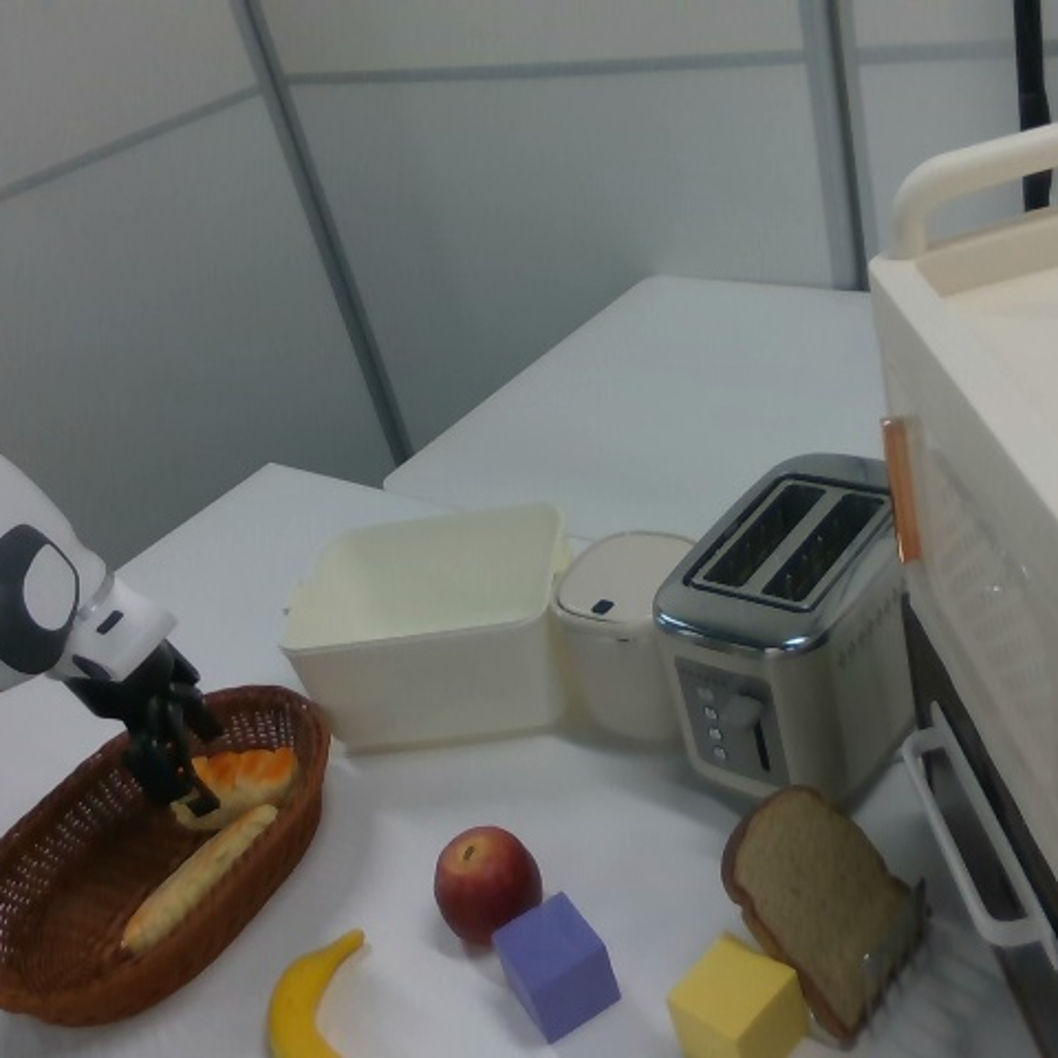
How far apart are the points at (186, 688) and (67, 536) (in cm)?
20.0
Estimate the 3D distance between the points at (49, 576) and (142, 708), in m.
0.168
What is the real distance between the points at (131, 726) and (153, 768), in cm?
3.9
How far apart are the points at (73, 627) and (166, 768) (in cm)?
13.7
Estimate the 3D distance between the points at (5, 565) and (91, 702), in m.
0.183
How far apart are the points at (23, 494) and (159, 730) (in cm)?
22.4
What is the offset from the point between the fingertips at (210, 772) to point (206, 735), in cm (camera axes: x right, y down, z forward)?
-1.3, -2.7, 3.2
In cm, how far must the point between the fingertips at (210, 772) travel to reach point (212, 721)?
4.8
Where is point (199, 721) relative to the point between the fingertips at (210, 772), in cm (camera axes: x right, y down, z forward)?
-1.6, -4.0, 2.3
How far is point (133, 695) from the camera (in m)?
1.045
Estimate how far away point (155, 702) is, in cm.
108.2
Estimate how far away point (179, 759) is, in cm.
107.7
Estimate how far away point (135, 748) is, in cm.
103.8
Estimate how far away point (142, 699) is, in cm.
105.1
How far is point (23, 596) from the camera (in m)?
0.892
